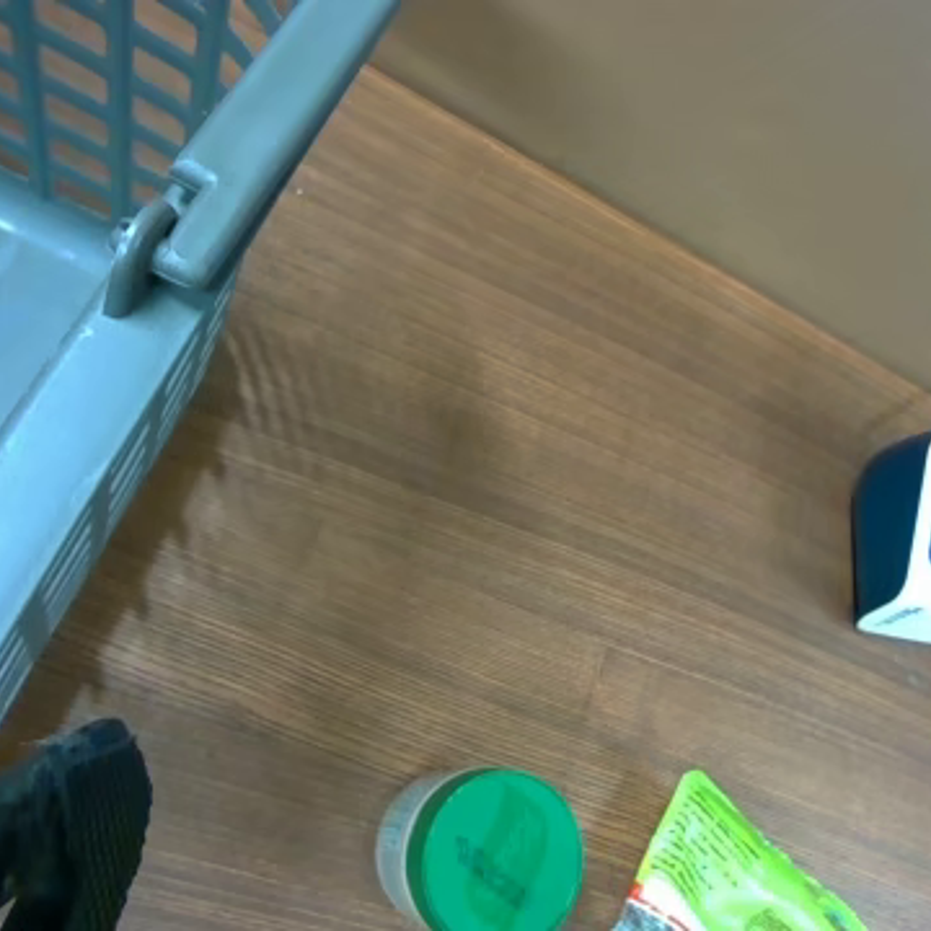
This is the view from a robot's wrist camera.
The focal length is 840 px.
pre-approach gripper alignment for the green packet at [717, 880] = right by 7 cm, then down by 29 cm
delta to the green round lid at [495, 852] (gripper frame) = left by 3 cm, then down by 20 cm, then forward by 15 cm
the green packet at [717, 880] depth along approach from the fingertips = 21 cm
